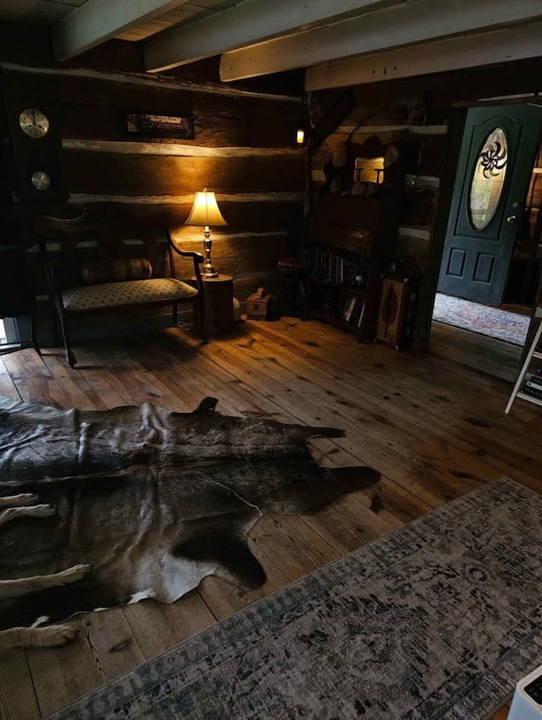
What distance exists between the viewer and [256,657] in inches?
60.5

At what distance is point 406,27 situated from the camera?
279cm

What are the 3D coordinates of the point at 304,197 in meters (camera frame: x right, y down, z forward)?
(0.35, -1.70, 5.12)

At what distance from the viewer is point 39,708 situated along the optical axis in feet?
4.58

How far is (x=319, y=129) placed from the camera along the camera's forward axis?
476 cm

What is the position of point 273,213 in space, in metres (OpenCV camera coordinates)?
(0.02, -1.49, 4.98)

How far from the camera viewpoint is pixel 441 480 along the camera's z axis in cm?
246

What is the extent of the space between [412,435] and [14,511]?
2.09 m

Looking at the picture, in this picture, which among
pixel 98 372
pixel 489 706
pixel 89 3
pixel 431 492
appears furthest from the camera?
pixel 98 372

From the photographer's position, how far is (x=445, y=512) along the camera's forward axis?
2219 mm

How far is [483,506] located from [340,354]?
203 cm

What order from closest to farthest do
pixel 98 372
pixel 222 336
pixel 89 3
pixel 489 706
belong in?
pixel 489 706 < pixel 89 3 < pixel 98 372 < pixel 222 336

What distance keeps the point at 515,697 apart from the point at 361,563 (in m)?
0.93

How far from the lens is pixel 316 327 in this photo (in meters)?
4.77

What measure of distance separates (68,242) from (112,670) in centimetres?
325

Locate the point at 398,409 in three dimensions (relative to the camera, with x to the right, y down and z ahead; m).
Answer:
(0.83, 0.33, 3.19)

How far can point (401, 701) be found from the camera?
142 cm

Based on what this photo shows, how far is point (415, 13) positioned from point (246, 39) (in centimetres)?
96

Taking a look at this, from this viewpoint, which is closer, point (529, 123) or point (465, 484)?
point (465, 484)

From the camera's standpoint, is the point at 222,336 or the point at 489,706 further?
the point at 222,336

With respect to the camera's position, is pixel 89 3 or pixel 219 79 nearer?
pixel 89 3

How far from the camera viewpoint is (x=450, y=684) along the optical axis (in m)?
1.47

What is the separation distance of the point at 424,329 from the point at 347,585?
2.86 meters
